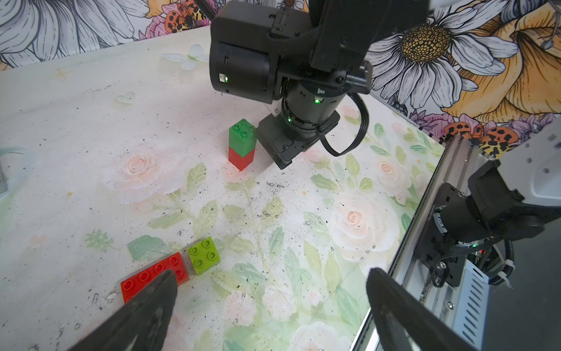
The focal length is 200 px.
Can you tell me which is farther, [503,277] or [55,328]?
[503,277]

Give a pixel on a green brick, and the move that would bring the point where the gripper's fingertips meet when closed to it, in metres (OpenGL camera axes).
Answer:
[241,135], offset (-0.048, 0.098, -0.193)

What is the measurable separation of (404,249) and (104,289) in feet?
1.38

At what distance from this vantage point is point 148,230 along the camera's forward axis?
265mm

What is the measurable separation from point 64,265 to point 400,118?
2.251ft

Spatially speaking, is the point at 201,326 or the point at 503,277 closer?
the point at 201,326

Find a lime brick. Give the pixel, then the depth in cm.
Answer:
(203,256), 24.3 cm

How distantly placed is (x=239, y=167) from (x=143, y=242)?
0.537 ft

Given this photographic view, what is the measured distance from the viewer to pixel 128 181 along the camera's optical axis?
29.5cm

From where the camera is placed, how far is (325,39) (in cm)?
13.2

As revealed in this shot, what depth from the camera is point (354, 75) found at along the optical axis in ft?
0.55

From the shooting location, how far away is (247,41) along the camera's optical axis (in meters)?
0.16

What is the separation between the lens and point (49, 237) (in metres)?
0.24

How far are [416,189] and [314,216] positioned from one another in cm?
23.6

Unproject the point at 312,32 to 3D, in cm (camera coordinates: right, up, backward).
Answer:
(2.7, 9.0, -13.8)

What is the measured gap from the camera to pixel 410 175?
415mm

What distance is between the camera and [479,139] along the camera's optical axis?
0.51 meters

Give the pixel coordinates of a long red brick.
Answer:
[152, 277]

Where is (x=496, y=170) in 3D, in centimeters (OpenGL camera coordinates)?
(30.1, -0.1, -26.6)

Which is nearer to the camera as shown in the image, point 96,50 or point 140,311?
point 140,311
